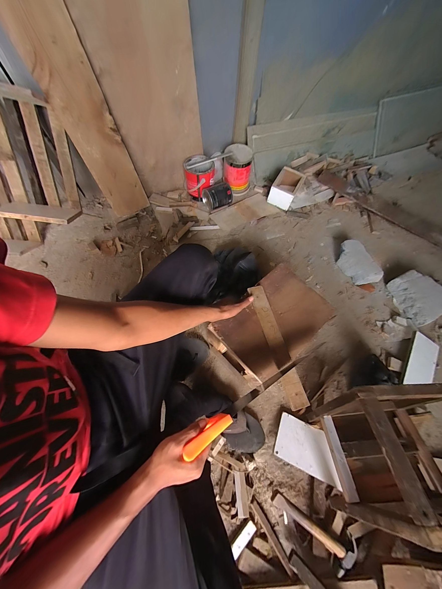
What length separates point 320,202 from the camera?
1.11m

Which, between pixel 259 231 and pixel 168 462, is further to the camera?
pixel 259 231

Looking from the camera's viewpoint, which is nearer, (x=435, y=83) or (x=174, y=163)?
(x=174, y=163)

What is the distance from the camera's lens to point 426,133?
4.448 ft

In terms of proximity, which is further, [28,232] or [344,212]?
[344,212]

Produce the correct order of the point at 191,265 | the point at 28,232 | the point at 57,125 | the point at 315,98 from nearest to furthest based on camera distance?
the point at 191,265 < the point at 57,125 < the point at 28,232 < the point at 315,98

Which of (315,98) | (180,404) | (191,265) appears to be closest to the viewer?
(191,265)

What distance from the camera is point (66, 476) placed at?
0.26 meters

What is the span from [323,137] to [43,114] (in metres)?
1.39

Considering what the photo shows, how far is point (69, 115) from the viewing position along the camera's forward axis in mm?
697

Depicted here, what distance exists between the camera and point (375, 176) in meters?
1.23

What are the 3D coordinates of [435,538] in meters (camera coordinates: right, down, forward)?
(0.297, 0.338, 0.275)

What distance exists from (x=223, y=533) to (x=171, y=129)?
135.8 cm

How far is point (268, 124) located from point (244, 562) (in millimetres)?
1716

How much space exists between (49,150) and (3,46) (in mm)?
331

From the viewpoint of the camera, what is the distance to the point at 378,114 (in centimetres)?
123.8

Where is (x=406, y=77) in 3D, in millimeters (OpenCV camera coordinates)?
(1064, -1245, 1141)

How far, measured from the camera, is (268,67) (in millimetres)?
913

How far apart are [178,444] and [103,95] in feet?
3.58

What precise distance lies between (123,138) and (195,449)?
43.61 inches

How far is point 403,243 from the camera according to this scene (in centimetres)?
100.2

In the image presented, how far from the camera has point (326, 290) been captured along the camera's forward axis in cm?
87.2

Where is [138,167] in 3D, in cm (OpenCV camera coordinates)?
(-38.8, -59.7, 93.4)
